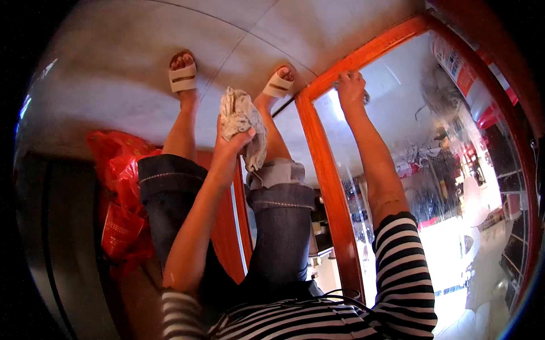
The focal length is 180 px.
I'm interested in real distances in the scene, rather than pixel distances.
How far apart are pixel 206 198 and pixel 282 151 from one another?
276mm

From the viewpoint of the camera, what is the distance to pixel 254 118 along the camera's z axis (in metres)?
0.27

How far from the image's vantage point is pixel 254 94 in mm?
586

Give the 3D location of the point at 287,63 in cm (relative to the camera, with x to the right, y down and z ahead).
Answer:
(1.5, -36.4, 47.4)

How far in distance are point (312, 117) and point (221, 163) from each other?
40.2cm

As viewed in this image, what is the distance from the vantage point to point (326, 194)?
19.83 inches

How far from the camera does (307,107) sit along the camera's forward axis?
0.58m

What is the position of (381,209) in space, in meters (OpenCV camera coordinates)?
(0.162, 0.053, 0.253)

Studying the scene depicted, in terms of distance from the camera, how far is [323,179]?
0.52 meters

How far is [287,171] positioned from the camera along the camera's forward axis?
385 mm

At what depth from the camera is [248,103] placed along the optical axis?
0.26 m

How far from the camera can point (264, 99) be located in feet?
1.78

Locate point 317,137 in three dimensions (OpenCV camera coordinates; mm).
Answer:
(109, -130, 545)

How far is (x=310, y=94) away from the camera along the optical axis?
57.0 cm
